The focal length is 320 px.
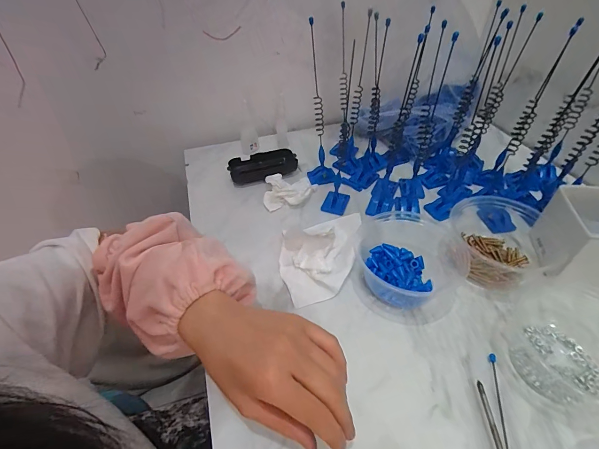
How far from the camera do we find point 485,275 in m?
0.374

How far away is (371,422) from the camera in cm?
27.8

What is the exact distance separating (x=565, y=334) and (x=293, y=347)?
0.291 meters

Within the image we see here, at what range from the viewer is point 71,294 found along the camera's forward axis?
0.311m

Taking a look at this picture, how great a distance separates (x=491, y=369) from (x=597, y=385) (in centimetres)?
8.7

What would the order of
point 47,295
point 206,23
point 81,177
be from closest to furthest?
point 47,295, point 206,23, point 81,177

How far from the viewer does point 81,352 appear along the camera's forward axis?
347 mm

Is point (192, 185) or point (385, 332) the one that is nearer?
point (385, 332)

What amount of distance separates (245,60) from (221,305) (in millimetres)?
489

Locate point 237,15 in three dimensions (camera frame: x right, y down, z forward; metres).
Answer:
(-0.087, -0.295, 0.456)

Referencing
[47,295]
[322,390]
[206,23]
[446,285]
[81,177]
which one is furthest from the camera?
[81,177]

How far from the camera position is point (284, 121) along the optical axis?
22.95 inches

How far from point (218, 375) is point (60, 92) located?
0.449 m

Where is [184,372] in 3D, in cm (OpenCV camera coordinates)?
(-30.7, 39.6, 86.4)

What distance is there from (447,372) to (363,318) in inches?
3.59

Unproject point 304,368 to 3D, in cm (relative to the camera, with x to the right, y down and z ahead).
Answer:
(0.3, 10.1, 22.5)

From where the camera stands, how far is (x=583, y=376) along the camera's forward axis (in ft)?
0.967

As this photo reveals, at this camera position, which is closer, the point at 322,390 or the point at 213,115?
the point at 322,390

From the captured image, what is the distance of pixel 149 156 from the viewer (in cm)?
60.7

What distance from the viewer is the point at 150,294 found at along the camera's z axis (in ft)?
0.846

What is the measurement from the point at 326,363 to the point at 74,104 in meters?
0.503

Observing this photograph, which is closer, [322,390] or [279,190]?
[322,390]

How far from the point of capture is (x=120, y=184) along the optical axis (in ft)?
2.182
